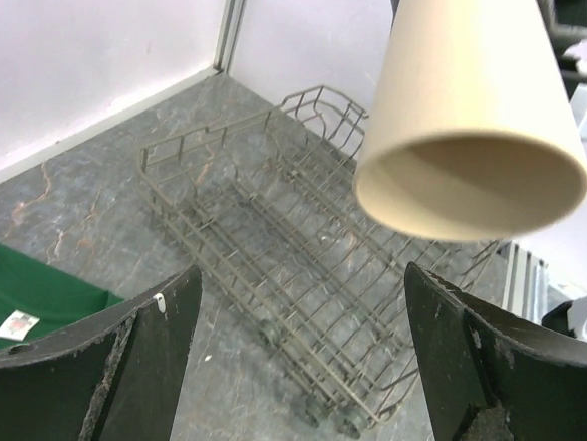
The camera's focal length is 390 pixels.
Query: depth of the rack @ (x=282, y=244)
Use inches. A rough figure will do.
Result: Roughly 24in.
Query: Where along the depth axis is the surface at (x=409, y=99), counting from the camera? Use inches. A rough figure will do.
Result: Roughly 5in.
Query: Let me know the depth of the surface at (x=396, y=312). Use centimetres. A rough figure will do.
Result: Roughly 59cm.
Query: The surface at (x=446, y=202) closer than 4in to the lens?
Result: Nope.
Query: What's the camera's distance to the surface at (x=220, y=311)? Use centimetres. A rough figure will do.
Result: Roughly 50cm.
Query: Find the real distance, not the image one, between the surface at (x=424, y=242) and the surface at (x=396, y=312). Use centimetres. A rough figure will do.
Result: Roughly 18cm.
